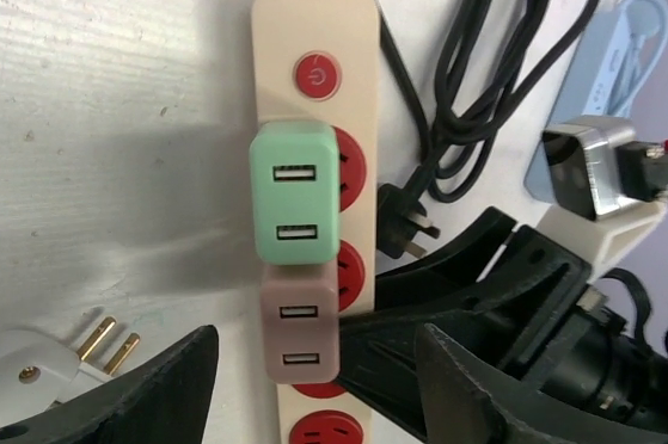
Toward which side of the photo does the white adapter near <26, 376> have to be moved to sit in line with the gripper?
right
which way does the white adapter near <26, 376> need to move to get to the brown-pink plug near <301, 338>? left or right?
right
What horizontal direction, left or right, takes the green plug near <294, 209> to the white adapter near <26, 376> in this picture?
left
